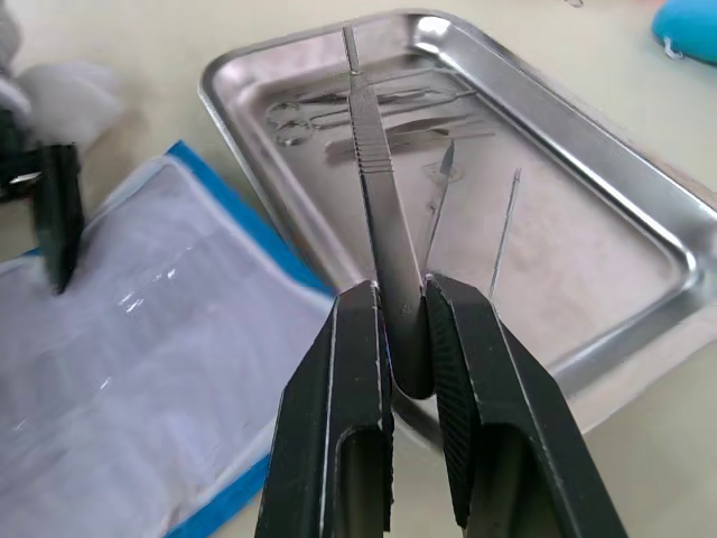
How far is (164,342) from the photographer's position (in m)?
0.178

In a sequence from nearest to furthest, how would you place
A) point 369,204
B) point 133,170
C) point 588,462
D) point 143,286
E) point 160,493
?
point 588,462 → point 369,204 → point 160,493 → point 143,286 → point 133,170

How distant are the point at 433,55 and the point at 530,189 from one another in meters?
0.145

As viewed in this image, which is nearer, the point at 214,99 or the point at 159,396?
the point at 159,396

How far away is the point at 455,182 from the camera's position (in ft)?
0.819

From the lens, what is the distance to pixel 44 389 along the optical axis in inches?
6.46

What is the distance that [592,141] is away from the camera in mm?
255

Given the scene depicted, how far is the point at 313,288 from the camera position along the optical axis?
0.182 m

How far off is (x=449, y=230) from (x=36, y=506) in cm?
19.8

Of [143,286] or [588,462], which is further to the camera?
[143,286]

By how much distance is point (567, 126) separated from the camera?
0.265 m

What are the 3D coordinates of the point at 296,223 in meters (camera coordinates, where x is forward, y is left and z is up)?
(0.214, 0.029, 0.020)

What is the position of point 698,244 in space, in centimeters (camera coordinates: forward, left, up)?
(22.5, -17.7, 1.0)

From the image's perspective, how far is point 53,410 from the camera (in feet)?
0.524

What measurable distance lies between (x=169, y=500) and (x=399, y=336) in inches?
4.34

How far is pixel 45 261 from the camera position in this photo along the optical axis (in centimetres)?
19.5

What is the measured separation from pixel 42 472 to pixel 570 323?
215 millimetres

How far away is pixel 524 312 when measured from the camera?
0.658 feet

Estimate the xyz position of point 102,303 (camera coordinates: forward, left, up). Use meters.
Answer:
(0.187, 0.108, -0.016)

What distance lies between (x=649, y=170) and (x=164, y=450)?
0.268 meters

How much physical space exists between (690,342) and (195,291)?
201 mm

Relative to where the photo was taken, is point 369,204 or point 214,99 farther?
point 214,99

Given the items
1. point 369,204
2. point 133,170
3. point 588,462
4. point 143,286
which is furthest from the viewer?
point 133,170
